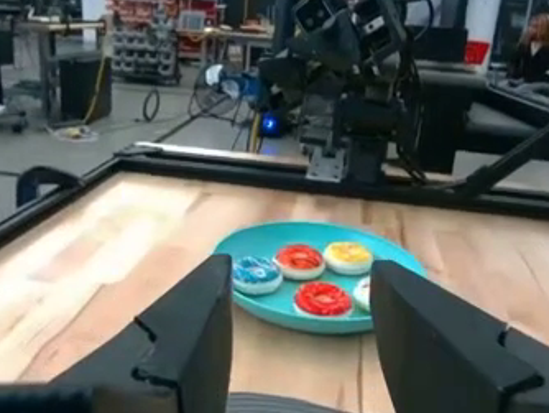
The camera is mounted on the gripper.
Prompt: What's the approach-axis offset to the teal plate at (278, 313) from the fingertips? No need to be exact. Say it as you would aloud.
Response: two hundred forty-six millimetres

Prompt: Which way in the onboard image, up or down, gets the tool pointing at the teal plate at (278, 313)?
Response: down

